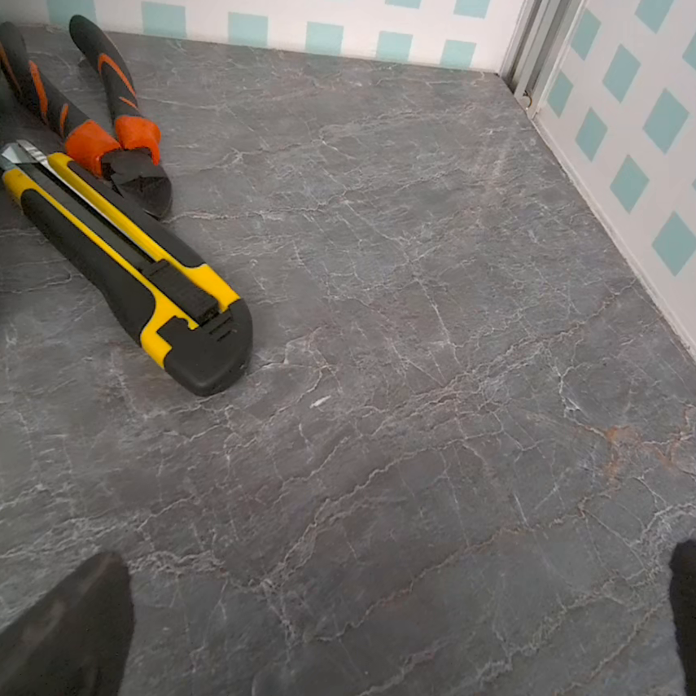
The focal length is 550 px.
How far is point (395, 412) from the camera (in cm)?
22.2
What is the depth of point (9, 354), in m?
0.201
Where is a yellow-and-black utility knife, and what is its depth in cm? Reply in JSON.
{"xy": [183, 316], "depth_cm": 20.7}
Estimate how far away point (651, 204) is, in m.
0.394
